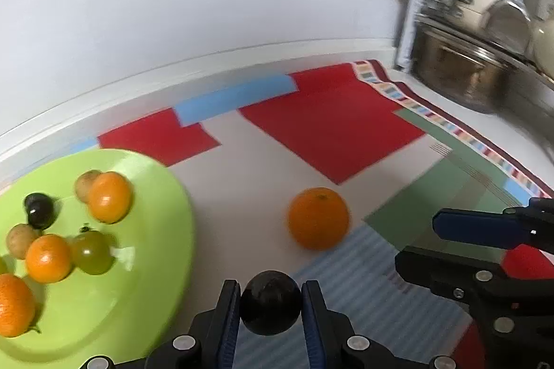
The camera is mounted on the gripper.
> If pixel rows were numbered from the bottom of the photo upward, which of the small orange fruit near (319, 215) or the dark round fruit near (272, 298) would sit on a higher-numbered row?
The small orange fruit
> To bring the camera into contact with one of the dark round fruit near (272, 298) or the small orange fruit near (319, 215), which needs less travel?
The dark round fruit
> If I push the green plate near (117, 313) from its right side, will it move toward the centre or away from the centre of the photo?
Away from the centre
